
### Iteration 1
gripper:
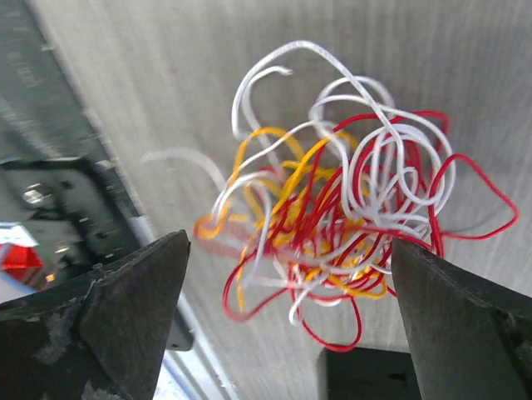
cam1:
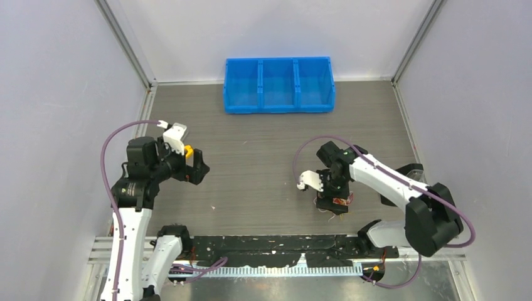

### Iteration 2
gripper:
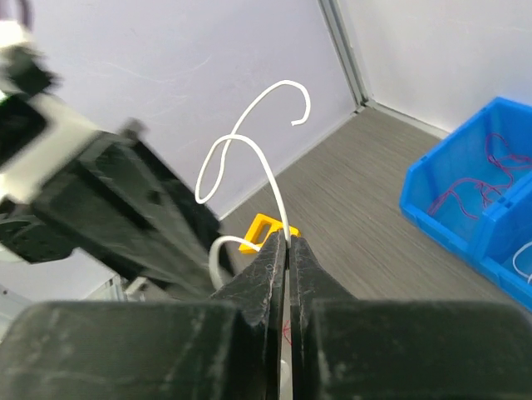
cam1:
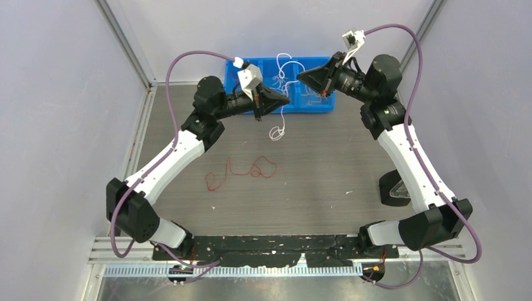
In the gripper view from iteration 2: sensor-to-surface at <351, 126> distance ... 879 millimeters.
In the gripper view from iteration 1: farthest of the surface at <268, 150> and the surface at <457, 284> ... The surface at <268, 150>.
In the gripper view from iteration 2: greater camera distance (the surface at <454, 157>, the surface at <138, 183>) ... The surface at <454, 157>.
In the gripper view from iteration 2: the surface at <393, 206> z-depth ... 666 millimeters.
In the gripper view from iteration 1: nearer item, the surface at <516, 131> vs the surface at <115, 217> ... The surface at <516, 131>.
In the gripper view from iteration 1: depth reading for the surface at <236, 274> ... 246 millimeters.
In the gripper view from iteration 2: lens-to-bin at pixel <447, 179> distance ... 595 millimeters.
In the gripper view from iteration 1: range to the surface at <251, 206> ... 201 millimeters.
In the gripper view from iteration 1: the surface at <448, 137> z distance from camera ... 150 millimeters.
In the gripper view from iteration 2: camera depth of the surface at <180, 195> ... 236 millimeters.
